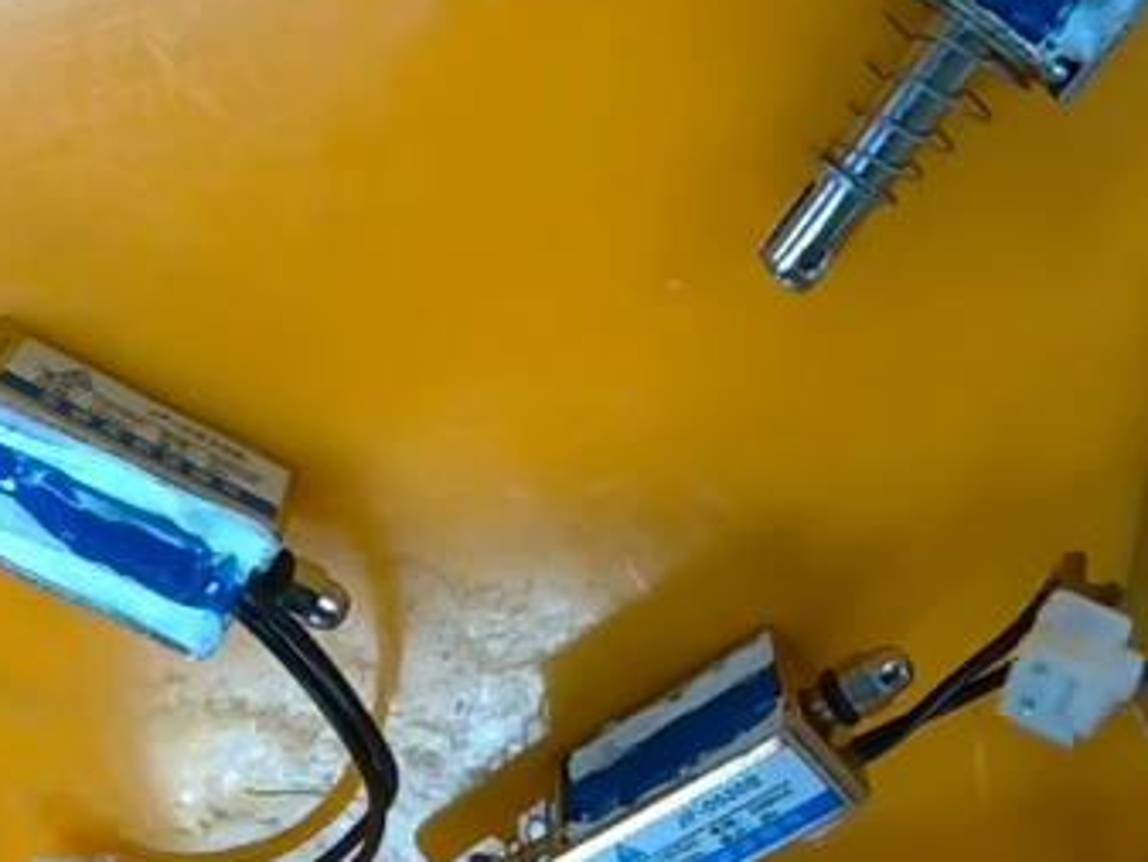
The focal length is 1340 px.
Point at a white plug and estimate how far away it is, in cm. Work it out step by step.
Position in the image: (1074, 669)
Edge pixels: (1044, 737), (1110, 606)
Span in the image = √((1110 − 1044)² + (737 − 606)²) = 147 px
Physical span ≈ 1.5 cm
Distance from the camera = focal length × physical span / span in the image = 1340 × 1.5 / 147 = 13.7 cm
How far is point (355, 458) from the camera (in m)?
0.13
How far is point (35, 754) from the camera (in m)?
0.14
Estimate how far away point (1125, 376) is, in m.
0.12
